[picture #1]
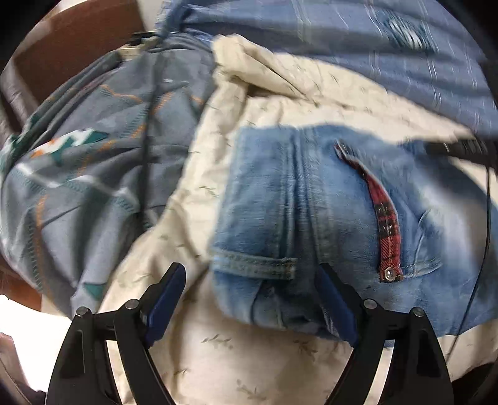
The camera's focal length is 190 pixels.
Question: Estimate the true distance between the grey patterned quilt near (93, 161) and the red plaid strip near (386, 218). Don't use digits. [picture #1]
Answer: Twenty-five centimetres.

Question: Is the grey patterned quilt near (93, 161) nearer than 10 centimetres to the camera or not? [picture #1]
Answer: No.

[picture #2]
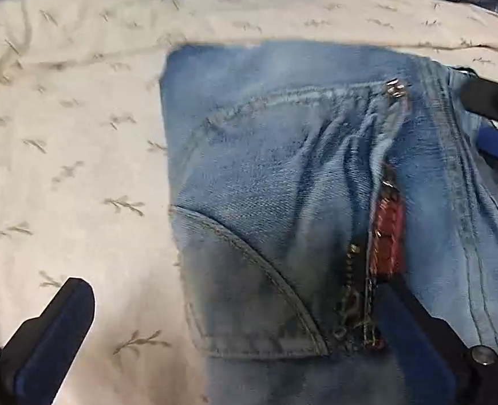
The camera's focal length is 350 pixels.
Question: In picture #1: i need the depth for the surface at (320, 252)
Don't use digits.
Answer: Eleven centimetres.

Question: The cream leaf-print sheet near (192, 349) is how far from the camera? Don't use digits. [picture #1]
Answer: Twelve centimetres.

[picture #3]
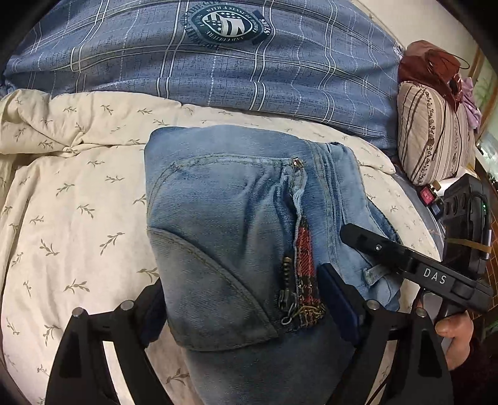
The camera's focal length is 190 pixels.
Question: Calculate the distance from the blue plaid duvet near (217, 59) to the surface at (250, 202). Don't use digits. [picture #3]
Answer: Twenty-nine centimetres.

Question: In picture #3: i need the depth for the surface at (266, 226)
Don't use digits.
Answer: Nine centimetres.

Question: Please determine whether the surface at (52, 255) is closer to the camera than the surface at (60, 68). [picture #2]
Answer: Yes.

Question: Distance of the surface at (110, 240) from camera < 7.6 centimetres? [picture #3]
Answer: No.

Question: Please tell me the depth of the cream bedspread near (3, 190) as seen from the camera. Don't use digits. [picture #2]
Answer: Nineteen centimetres.

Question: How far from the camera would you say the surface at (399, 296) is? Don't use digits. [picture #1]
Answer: Nine centimetres.

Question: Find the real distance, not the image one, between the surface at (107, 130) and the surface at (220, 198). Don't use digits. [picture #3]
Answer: Twenty-three centimetres.

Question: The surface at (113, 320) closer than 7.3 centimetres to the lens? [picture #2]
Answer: No.

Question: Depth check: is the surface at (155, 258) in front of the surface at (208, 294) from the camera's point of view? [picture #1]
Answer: Yes.

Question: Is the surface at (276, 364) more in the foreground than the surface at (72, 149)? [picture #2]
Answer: Yes.

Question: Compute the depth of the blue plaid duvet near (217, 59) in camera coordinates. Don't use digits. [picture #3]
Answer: Twenty-three centimetres.

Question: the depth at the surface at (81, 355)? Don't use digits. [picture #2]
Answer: Fourteen centimetres.

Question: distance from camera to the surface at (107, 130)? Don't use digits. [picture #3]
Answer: Nineteen centimetres.

